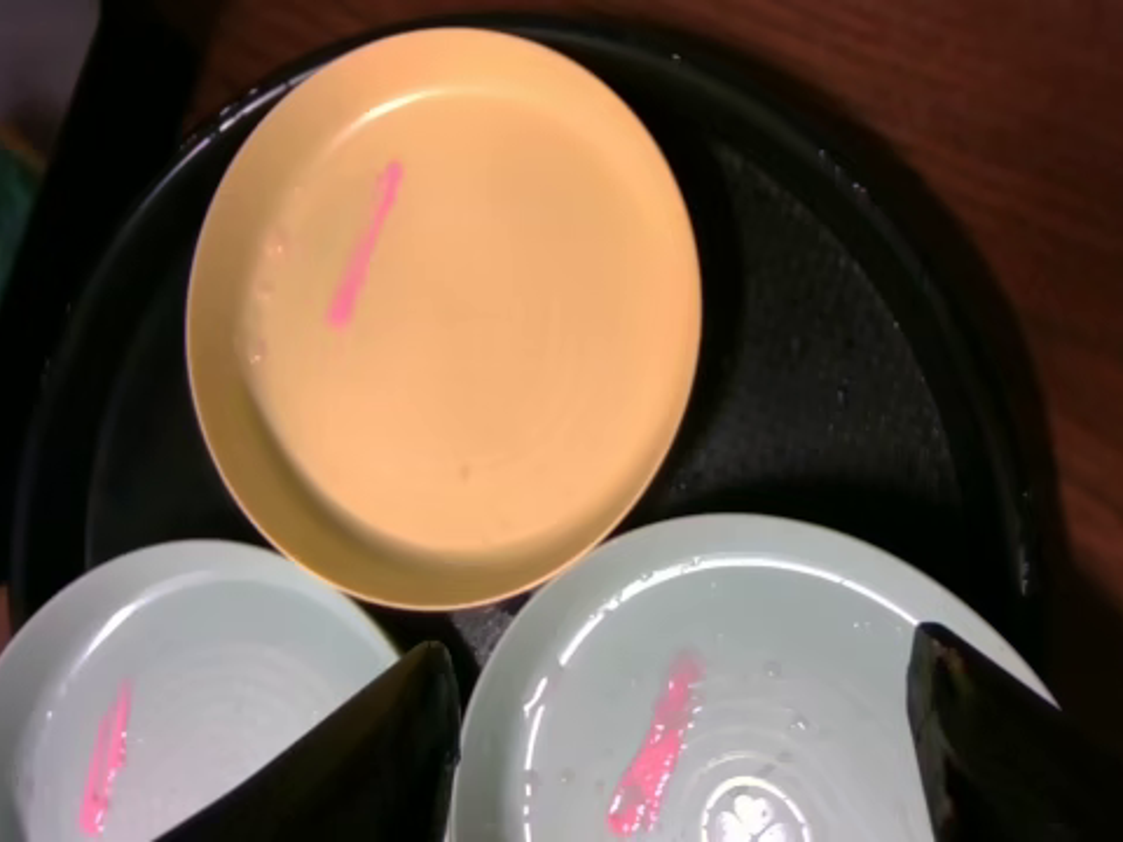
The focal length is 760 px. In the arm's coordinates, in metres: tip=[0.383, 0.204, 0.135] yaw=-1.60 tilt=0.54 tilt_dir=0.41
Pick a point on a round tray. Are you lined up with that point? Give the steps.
Round tray: pixel (843, 433)
Where the gripper would land: (774, 566)
Gap right in the picture: about 0.019 m
Gap up in the picture: about 0.038 m
Picture right, in the arm's axes = (cos(yaw), sin(yaw)) = (cos(-1.60), sin(-1.60)) = (-0.029, -1.000)
Picture up, in the arm's axes = (-sin(yaw), cos(yaw)) = (1.000, -0.029)
Move = gap right * picture right + gap up * picture up = 0.019 * (-0.029, -1.000) + 0.038 * (1.000, -0.029) = (0.037, -0.020) m
New position = tip + move = (0.383, 0.204) + (0.037, -0.020) = (0.420, 0.184) m
Length of the move = sqrt(0.037^2 + (-0.020)^2) = 0.042 m
Lined up (within 0.02 m)? 0.042 >= 0.02, so no
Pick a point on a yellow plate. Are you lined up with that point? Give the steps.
Yellow plate: pixel (443, 307)
Where the gripper would land: (774, 566)
Gap right in the picture: about -0.113 m
Gap up in the picture: about 0.081 m
Picture right, in the arm's axes = (cos(yaw), sin(yaw)) = (cos(-1.60), sin(-1.60)) = (-0.029, -1.000)
Picture up, in the arm's axes = (-sin(yaw), cos(yaw)) = (1.000, -0.029)
Move = gap right * picture right + gap up * picture up = -0.113 * (-0.029, -1.000) + 0.081 * (1.000, -0.029) = (0.084, 0.111) m
New position = tip + move = (0.383, 0.204) + (0.084, 0.111) = (0.467, 0.315) m
Length of the move = sqrt(0.084^2 + 0.111^2) = 0.139 m
Lined up (within 0.02 m)? 0.139 >= 0.02, so no
